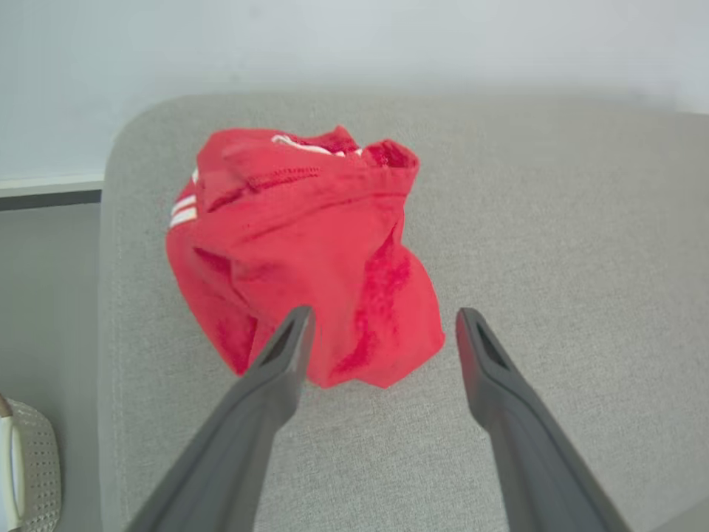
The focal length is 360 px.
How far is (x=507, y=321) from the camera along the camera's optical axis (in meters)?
0.289

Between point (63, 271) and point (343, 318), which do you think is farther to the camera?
point (63, 271)

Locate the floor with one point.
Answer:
(7, 296)

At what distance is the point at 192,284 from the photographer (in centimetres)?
19.0

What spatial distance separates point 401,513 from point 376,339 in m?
0.134

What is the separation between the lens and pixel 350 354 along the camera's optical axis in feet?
0.630

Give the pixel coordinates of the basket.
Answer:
(29,457)

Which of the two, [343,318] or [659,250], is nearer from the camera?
[343,318]

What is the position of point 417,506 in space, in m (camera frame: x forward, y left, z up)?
(0.232, -0.043, -0.166)

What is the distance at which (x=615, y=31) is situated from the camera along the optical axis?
0.447 meters

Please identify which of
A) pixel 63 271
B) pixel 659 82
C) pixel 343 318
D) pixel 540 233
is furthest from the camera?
pixel 63 271

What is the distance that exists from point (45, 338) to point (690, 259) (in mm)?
858

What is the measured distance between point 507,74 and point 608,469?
1.631ft

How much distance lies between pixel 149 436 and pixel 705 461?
0.427m

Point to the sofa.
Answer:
(583, 296)

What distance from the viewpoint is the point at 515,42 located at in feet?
1.511

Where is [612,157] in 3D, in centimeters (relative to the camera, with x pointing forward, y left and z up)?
(38.1, -28.6, 12.2)

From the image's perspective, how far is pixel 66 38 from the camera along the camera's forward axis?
42.1 cm

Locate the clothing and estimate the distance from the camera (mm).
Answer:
[302,244], 182 mm

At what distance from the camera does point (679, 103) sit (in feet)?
1.819

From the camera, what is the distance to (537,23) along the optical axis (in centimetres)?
43.8
